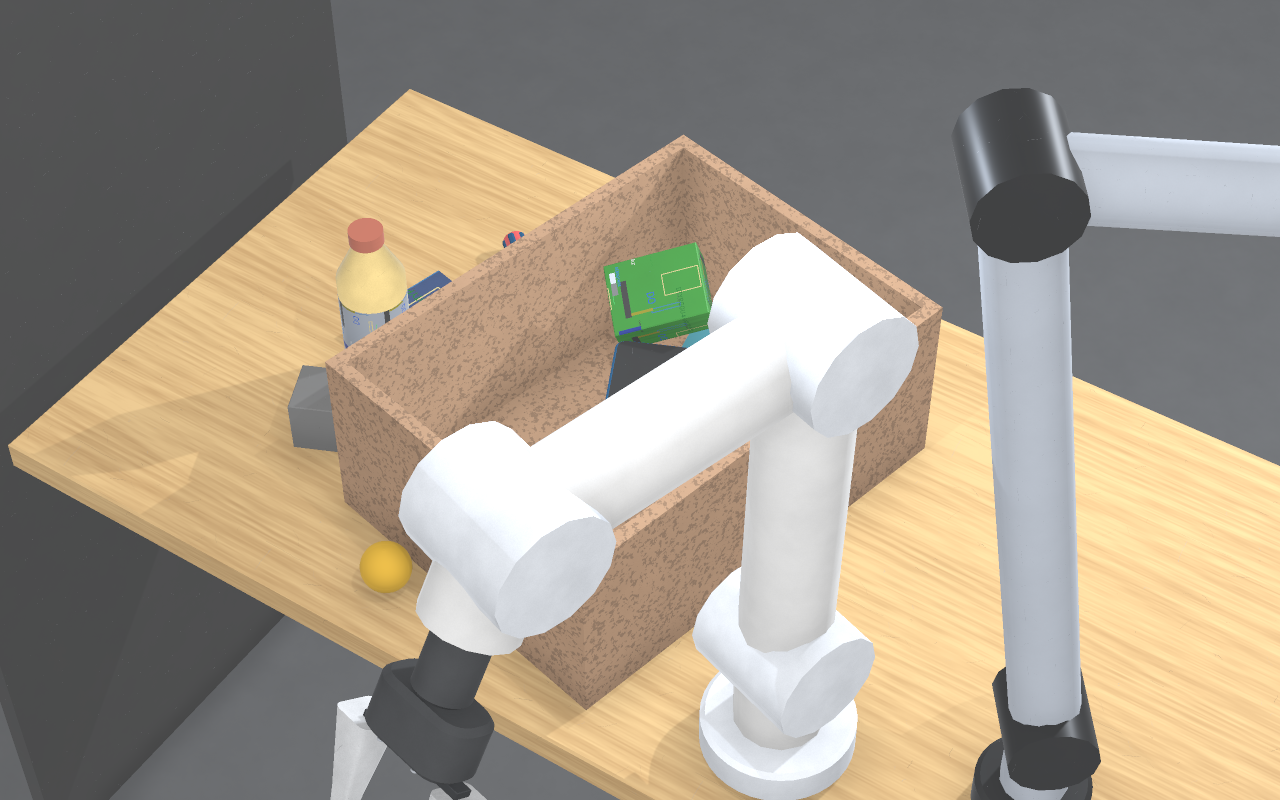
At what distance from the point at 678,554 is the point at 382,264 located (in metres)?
0.380

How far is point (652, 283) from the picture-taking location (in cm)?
200.8

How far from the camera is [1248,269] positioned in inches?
127.47

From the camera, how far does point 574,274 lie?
6.706ft

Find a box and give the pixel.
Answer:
[659,295]

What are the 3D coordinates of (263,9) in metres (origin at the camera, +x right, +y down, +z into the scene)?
(-0.364, -0.378, 2.290)

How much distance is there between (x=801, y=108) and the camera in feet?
11.397

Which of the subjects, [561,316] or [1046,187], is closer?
[1046,187]

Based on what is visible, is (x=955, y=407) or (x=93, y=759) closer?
(x=955, y=407)

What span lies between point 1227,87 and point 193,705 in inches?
70.32

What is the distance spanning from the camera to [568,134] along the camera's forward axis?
3.434 metres

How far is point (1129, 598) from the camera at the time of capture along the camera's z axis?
193.2 centimetres

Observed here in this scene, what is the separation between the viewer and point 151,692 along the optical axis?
2634 mm

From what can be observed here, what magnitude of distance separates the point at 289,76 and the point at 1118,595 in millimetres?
991

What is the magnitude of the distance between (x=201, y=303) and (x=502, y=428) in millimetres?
779

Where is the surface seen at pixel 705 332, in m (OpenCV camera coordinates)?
(0.057, -0.059, 2.059)

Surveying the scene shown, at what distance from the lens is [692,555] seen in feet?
6.044

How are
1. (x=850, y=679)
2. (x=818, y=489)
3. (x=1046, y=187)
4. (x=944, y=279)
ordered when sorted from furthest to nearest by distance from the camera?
(x=944, y=279) → (x=850, y=679) → (x=818, y=489) → (x=1046, y=187)
